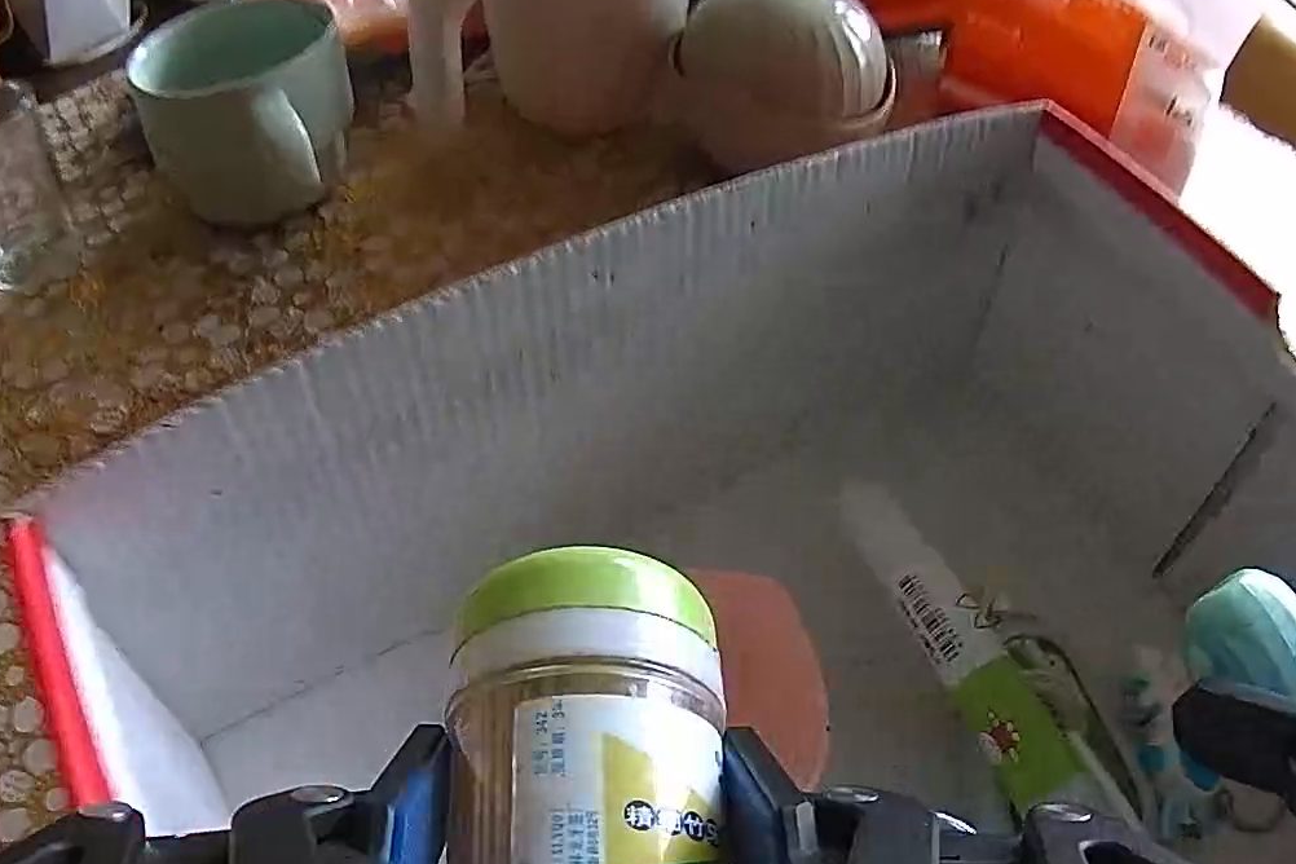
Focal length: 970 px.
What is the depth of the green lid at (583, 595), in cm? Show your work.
Real size ≈ 3.6 cm
Edges: (469, 594), (704, 597)
Size in the image = √((704 − 469)² + (597 − 594)²) = 235 px
Depth = focal length × real size ÷ size in the image = 970 × 3.6 ÷ 235 = 14.9 cm
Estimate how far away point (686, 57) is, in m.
0.347
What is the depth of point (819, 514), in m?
0.277
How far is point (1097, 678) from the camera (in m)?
0.243
